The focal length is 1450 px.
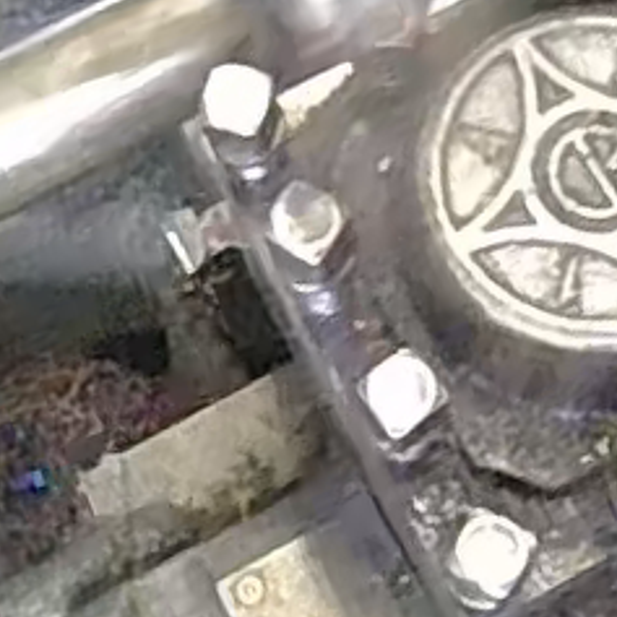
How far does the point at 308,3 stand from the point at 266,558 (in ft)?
0.716

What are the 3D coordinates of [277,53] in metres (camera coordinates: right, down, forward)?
(-0.008, -0.071, 0.414)

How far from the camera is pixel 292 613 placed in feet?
1.712

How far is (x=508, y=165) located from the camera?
332 millimetres

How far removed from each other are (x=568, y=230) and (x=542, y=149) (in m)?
0.020

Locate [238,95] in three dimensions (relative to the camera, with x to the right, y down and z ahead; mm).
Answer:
(-17, -52, 361)

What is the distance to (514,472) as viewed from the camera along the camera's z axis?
1.152 feet

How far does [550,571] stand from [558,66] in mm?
122

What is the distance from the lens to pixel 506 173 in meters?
0.332

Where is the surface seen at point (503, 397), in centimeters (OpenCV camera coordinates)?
(4.8, 2.2, 35.5)

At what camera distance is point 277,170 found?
38.8cm

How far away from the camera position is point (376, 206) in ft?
1.218

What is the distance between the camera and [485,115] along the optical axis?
33.5cm

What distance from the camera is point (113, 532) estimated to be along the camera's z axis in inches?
22.31

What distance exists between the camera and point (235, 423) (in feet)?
1.902

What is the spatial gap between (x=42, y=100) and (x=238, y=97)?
0.318ft
